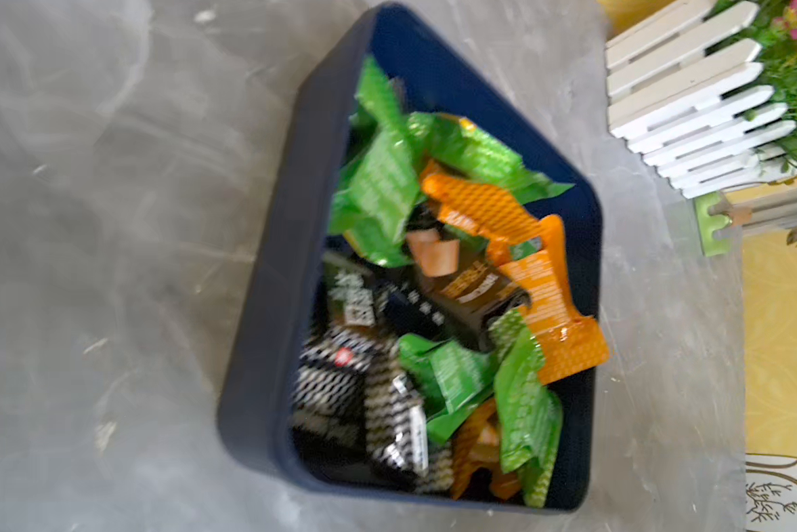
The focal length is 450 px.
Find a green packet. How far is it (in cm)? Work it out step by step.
Pixel: (528, 404)
Opposite edges: (521, 324), (537, 507)
Apparent span = √((537 - 521)² + (507 - 324)²) = 184 px
Real span ≈ 9.8 cm
Depth = focal length × real span / apparent span = 450 × 9.8 / 184 = 24.0 cm
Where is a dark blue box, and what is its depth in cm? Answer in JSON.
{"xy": [393, 34], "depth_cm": 20.3}
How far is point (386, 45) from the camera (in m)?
0.208
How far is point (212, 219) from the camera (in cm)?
18.8
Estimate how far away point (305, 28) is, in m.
0.226
